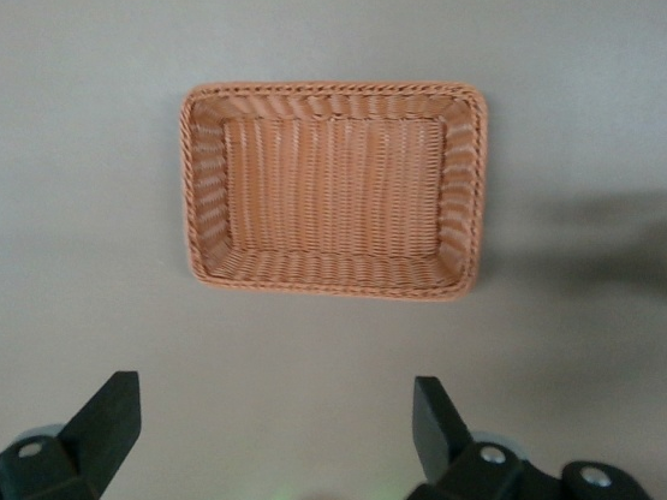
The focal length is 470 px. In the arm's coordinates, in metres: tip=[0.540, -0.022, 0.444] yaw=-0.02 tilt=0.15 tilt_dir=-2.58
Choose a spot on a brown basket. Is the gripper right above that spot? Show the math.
Brown basket: pixel (328, 186)
Going straight down, the gripper lands at: (342, 214)
Offset right in the image ≈ -0.018 m
Offset up in the image ≈ 0.036 m
Image right, in the arm's axes = (cos(yaw), sin(yaw)) = (cos(-0.02), sin(-0.02)) = (1.000, -0.020)
Image up, in the arm's axes = (-sin(yaw), cos(yaw)) = (0.020, 1.000)
Move = offset right × image right + offset up × image up = -0.018 × (1.000, -0.020) + 0.036 × (0.020, 1.000) = (-0.017, 0.036) m
Goal = tip + move = (0.540, -0.022) + (-0.017, 0.036) = (0.523, 0.014) m
Length of the move = √((-0.017)² + 0.036²) = 0.040 m
Lined up (within 0.02 m)? 0.040 ≥ 0.02, so no
